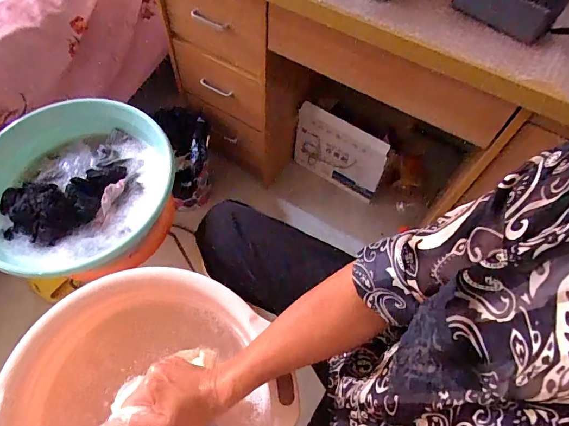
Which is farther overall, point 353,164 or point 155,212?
point 353,164

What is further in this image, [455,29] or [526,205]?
[455,29]

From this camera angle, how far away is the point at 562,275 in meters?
0.228

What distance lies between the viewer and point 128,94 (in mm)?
1109

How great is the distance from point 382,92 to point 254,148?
59.5 centimetres

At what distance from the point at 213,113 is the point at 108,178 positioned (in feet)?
1.623

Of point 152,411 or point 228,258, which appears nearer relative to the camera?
point 152,411

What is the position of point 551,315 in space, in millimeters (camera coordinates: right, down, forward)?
(149, 58, 226)

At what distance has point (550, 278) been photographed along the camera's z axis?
0.232 metres

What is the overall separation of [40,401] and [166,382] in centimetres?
19.9

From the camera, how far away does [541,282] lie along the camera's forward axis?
9.34 inches

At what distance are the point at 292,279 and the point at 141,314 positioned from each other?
0.792ft

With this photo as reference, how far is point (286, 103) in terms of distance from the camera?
43.56 inches

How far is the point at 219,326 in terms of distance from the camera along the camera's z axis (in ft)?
1.862

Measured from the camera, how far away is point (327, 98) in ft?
3.603

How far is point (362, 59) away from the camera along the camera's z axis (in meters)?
0.659

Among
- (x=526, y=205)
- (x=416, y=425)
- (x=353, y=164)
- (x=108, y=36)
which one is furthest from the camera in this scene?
(x=353, y=164)

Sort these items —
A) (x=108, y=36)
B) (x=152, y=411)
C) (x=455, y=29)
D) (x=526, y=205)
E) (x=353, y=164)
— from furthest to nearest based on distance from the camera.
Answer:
(x=353, y=164) → (x=108, y=36) → (x=455, y=29) → (x=152, y=411) → (x=526, y=205)

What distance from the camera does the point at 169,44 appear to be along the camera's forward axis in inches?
39.47

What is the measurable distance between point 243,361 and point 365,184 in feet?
2.953

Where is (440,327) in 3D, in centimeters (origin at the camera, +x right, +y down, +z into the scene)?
(11.3, 8.4, 28.6)

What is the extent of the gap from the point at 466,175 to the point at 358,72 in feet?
0.948

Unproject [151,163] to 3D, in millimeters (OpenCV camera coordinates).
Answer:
(-249, -92, 691)
